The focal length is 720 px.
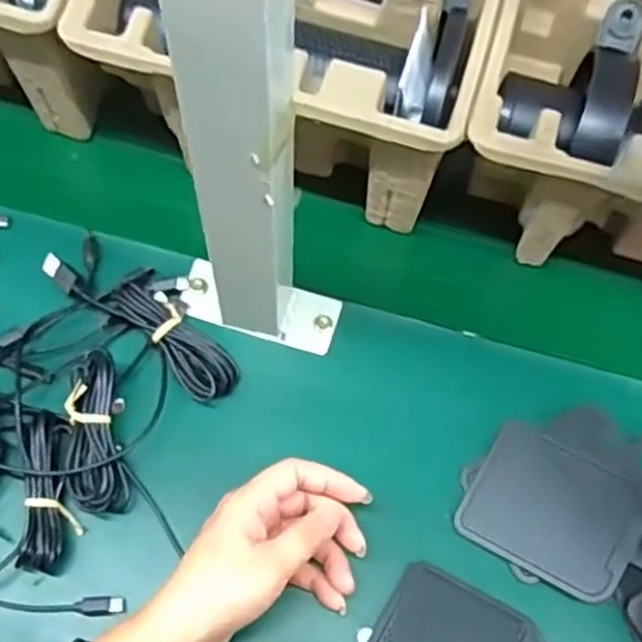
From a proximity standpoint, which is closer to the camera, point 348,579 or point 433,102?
point 348,579

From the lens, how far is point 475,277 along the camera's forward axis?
0.59m

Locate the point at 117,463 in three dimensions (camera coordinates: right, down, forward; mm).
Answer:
(-120, 86, 417)

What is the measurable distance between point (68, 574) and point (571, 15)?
1.469ft

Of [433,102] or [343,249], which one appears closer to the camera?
[433,102]

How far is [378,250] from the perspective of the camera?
1.882 ft

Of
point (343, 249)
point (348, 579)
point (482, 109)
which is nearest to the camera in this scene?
point (348, 579)

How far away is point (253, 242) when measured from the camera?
380mm

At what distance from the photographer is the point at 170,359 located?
1.462 feet

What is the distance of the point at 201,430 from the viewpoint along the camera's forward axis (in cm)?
44.1

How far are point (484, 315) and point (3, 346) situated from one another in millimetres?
355

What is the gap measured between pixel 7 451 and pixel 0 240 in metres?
0.14

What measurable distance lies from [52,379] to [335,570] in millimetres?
211

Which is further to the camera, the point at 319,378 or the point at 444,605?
the point at 319,378

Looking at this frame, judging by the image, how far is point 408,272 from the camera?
0.58 meters

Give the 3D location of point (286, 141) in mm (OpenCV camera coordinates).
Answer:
(-15, -71, 340)

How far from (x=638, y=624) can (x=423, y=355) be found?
0.678ft

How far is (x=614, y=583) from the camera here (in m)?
0.40

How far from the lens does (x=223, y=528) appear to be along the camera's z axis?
0.35 metres

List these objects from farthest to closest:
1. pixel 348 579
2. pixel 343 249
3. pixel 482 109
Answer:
pixel 343 249, pixel 482 109, pixel 348 579

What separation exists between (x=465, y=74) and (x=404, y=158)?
5.2 centimetres

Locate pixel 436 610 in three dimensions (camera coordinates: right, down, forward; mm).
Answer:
(67, 167, 389)

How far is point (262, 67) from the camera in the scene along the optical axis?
0.29 meters
